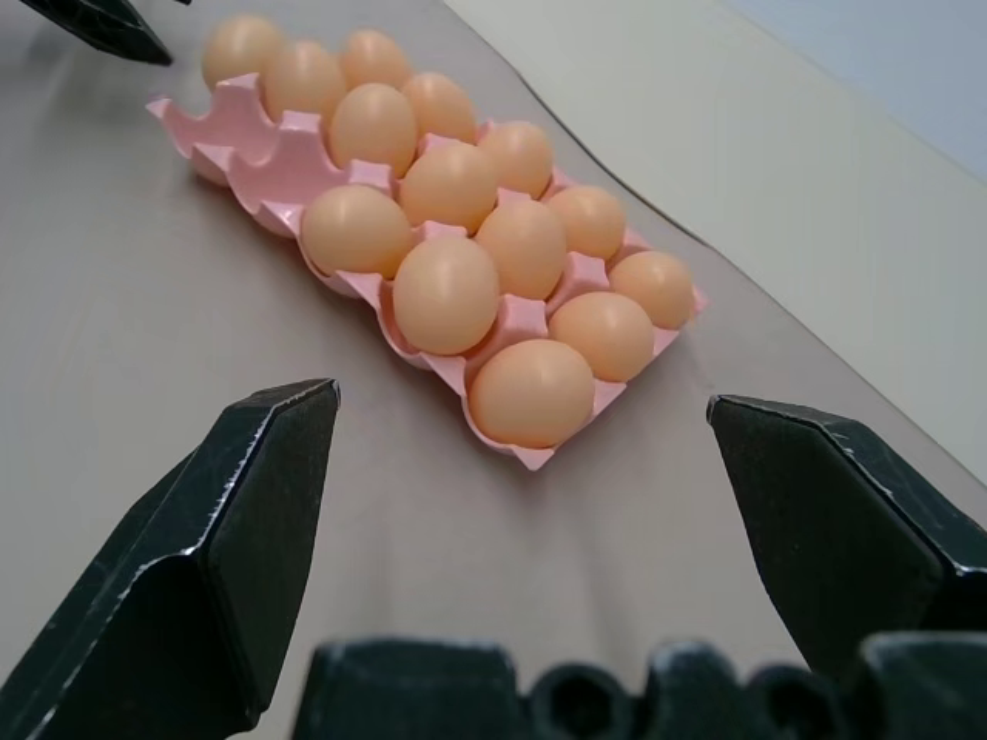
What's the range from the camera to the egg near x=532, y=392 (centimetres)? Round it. I'd estimate 21cm.
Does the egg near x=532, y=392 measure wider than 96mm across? No
